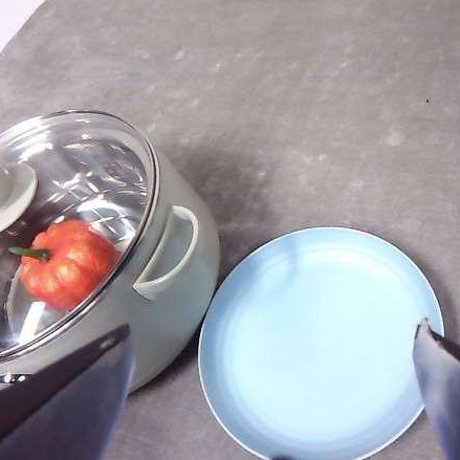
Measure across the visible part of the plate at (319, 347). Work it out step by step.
True size ~ 19.1 cm
Edges: (288, 456), (350, 229)
Size in the image = sqrt((350 - 288)**2 + (456 - 229)**2) = 235 px
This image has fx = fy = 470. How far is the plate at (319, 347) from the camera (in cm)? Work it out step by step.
Depth = focal length * true size / size in the image = 470 * 19.1 / 235 = 38.2 cm
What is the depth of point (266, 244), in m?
0.436
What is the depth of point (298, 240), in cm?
43.3
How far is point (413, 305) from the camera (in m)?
0.380
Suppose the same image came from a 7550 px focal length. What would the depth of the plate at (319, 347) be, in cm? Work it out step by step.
Depth = focal length * true size / size in the image = 7550 * 19.1 / 235 = 613.6 cm
